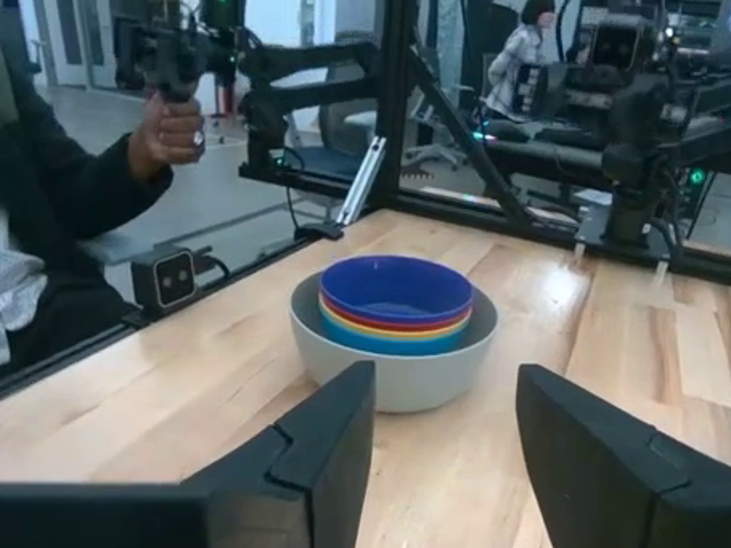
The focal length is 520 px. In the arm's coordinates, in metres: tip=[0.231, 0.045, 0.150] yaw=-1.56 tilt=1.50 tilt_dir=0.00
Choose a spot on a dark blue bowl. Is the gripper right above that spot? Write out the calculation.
Dark blue bowl: pixel (394, 290)
Where the gripper would land: below the image
Offset right in the image ~ -0.009 m
Offset up in the image ~ 0.308 m
Image right, in the arm's axes = (cos(yaw), sin(yaw)) = (cos(-1.56), sin(-1.56)) = (0.011, -1.000)
Image up, in the arm's axes = (-sin(yaw), cos(yaw)) = (1.000, 0.011)
Move = offset right * image right + offset up * image up = -0.009 * (0.011, -1.000) + 0.308 * (1.000, 0.011) = (0.308, 0.012) m
New position = tip + move = (0.231, 0.045) + (0.308, 0.012) = (0.539, 0.057) m
Distance to move = sqrt(0.308**2 + 0.012**2) = 0.308 m
Lined up (within 0.02 m)? 0.308 >= 0.02, so no
